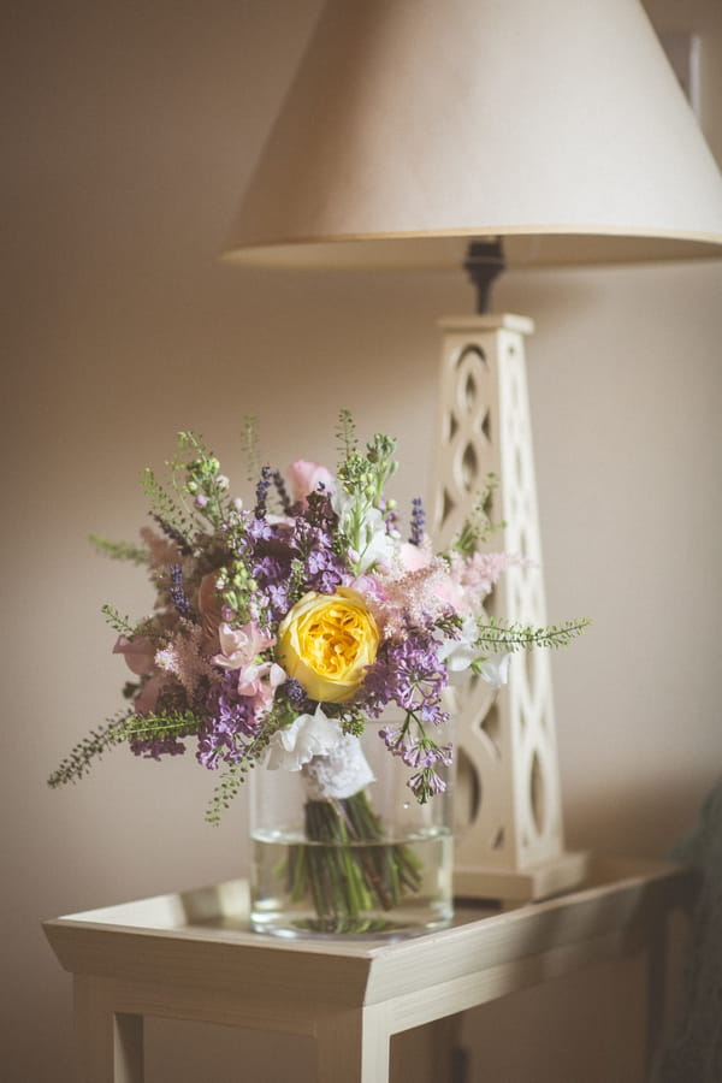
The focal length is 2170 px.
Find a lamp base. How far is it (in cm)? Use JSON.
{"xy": [522, 880], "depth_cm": 168.4}
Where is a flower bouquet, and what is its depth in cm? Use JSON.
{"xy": [306, 657], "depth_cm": 144.7}
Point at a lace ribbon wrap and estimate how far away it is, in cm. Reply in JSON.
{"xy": [337, 771], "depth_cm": 155.2}
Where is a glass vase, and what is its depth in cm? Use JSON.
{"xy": [349, 847], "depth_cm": 156.4}
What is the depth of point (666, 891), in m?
1.769
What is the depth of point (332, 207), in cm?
157.0
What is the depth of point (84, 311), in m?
1.954
